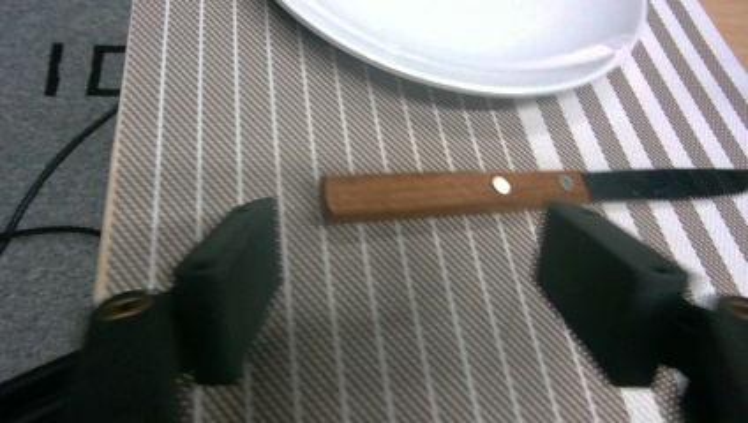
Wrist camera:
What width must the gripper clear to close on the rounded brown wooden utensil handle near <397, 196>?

roughly 1.4 cm

